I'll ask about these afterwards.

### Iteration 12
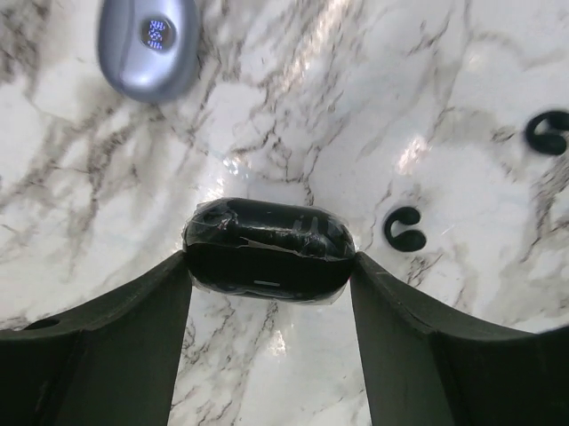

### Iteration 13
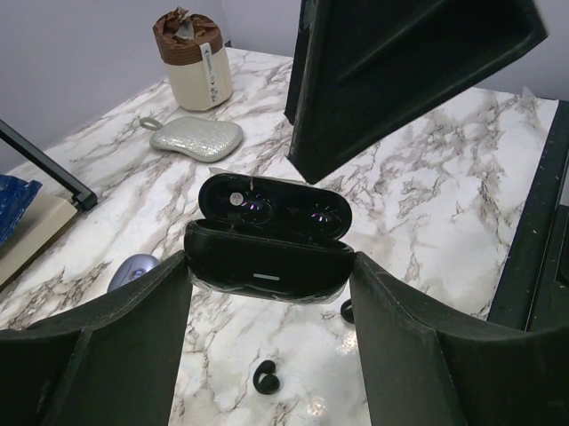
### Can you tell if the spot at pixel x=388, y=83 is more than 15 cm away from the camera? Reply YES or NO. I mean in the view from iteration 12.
YES

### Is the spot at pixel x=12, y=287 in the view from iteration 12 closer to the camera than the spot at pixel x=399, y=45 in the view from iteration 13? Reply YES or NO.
NO

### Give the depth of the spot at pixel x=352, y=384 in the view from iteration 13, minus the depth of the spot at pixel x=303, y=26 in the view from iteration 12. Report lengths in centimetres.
9 cm

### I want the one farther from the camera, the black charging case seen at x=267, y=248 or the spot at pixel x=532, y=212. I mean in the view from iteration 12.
the spot at pixel x=532, y=212

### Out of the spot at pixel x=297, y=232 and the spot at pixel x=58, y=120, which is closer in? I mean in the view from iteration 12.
the spot at pixel x=297, y=232

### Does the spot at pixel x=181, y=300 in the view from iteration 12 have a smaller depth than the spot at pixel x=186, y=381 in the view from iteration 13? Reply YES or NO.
YES

